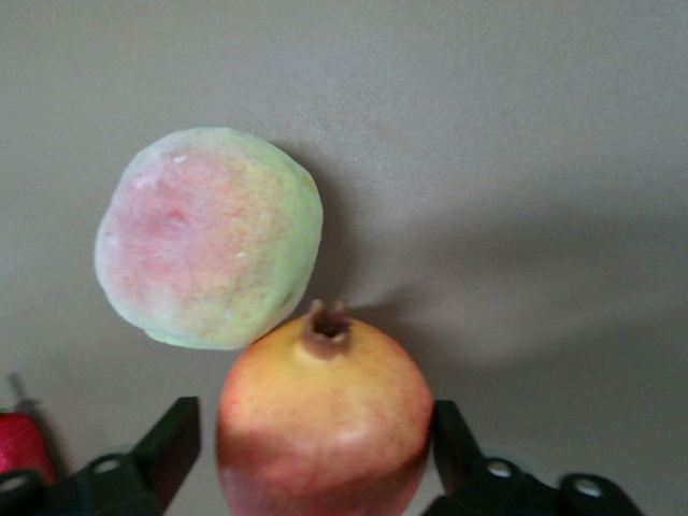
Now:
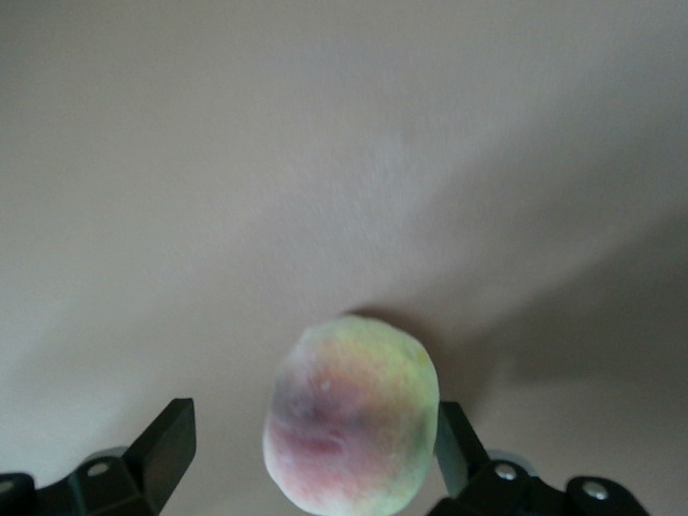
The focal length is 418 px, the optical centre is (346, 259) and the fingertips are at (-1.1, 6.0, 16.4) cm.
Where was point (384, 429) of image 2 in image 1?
[237, 220]
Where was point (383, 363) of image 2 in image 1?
[256, 158]
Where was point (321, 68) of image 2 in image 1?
out of view
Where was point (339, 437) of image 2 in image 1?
[180, 220]
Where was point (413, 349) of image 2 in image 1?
[300, 171]
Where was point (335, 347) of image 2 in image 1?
[207, 135]
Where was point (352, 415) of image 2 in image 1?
[202, 195]
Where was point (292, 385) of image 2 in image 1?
[143, 160]
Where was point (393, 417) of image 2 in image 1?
[252, 211]
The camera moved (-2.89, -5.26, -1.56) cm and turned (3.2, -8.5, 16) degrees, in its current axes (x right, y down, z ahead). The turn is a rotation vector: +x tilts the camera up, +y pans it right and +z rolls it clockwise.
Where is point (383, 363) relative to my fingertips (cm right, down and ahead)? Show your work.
In image 1: (256, 158)
Lens distortion: small
With the camera's turn undone = (256, 158) rotated by (-3.2, 8.5, -16) degrees = (299, 203)
Disparity in y = 203 - 363 = -160 px
Pixels from centre = 203 - 259 = -56 px
Depth = (focal length × move down - pixels from centre × move ahead) / disparity = (418 × (-5.26) - (-56) × (-1.56)) / (-160) = (-2198.68 - 87.36) / (-160) = -2286.04 / (-160) = 14.3 cm
Right of the camera = (x - centre x) × depth / focal length = (383 - 346) × 14.3 / 418 = 1.3 cm
Down from the camera = (y - centre y) × depth / focal length = (363 - 259) × 14.3 / 418 = 3.6 cm
From the fingertips = (right, down, depth) - fingertips = (1.3, 3.6, 14.3) - (-1.1, 6.0, 16.4) = (2.4, -2.4, -2.1) cm
Would the fingertips close on that exact spot? no
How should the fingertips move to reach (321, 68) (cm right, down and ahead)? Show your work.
In image 1: out of view, so can't triangulate
Estimated depth ≈ 19.4 cm
Right of the camera = (x - centre x) × depth / focal length = (321 - 346) × 19.4 / 418 = -1.2 cm
Down from the camera = (y - centre y) × depth / focal length = (68 - 259) × 19.4 / 418 = -8.9 cm
From the fingertips = (right, down, depth) - fingertips = (-1.2, -8.9, 19.4) - (-1.1, 6.0, 16.4) = (-0.1, -14.9, 3.0) cm
Would the fingertips close on that exact spot? no
